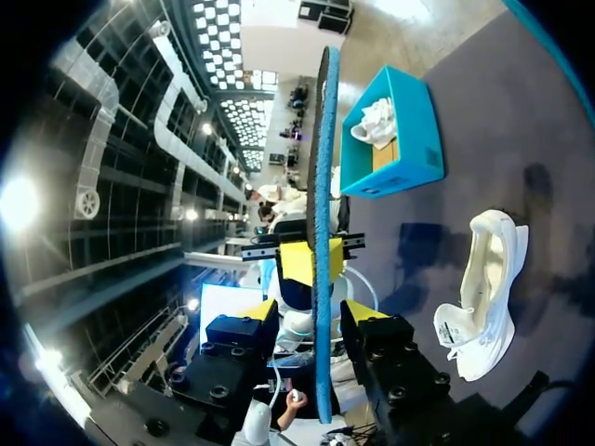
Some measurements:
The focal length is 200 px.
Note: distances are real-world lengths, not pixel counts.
The distance of the spot at pixel x=181, y=336 from the spot at pixel x=194, y=296 is about 1.76 m.
The z-distance from the camera to the spot at pixel x=211, y=227 is 7.43 m.
The depth of the spot at pixel x=194, y=296 is 6.19 m.
The 3D distance between the spot at pixel x=237, y=115 and the spot at pixel x=399, y=256 comes to 8.34 m.
